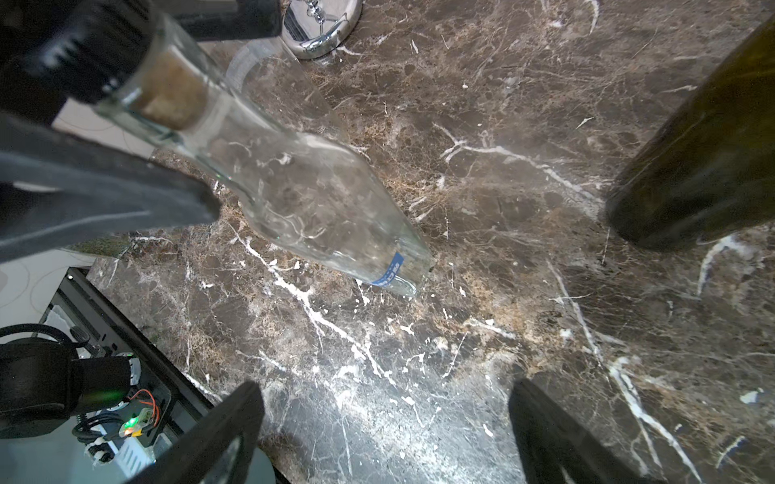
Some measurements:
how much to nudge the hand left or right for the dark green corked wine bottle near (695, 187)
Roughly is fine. right: 18 cm
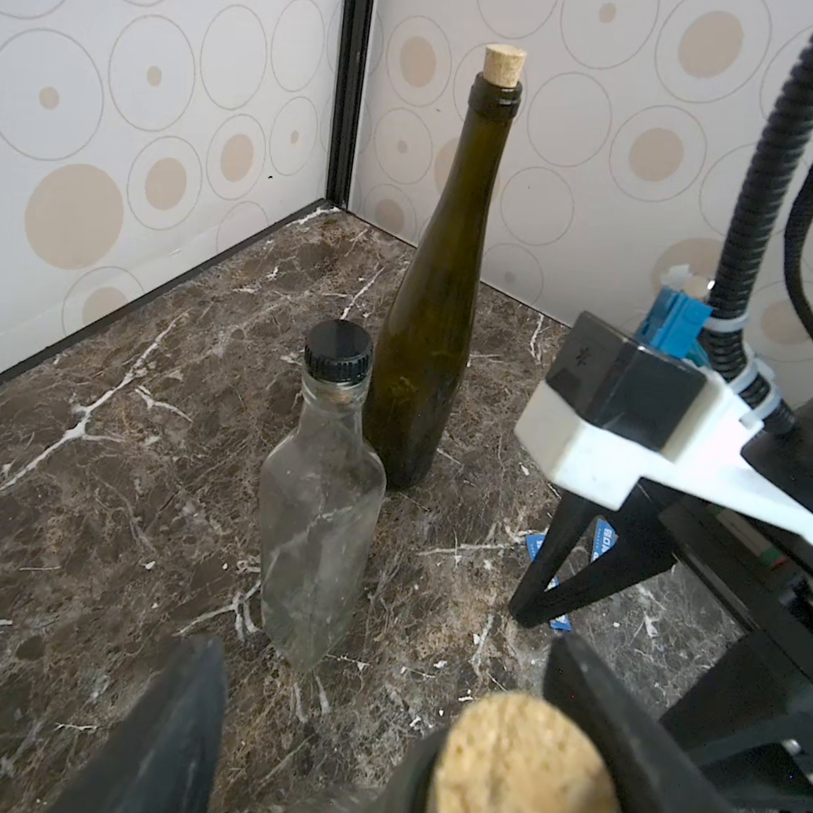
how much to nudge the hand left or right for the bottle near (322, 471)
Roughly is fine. left: 3 cm
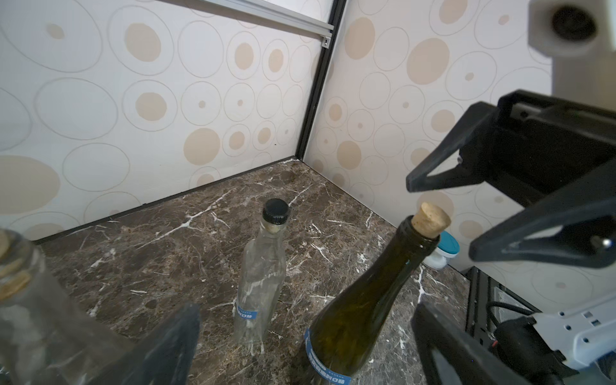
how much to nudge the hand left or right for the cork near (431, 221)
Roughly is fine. right: 9 cm
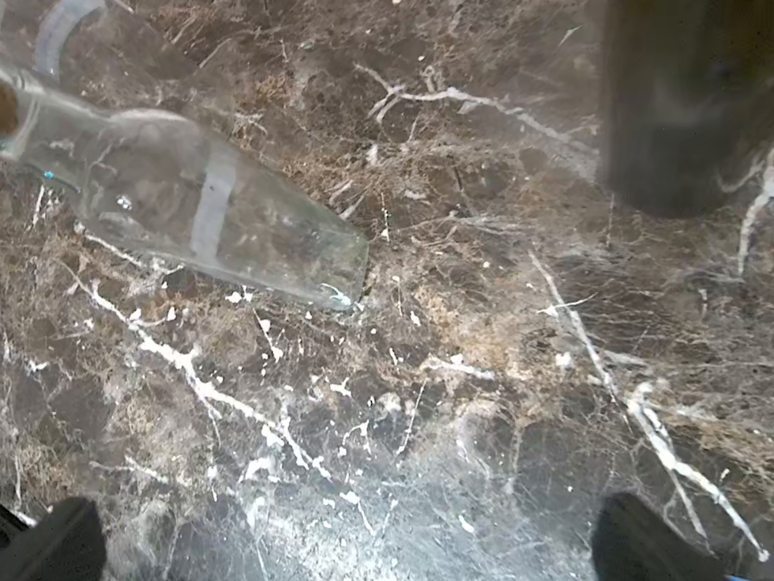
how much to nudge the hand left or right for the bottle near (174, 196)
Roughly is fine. left: 8 cm
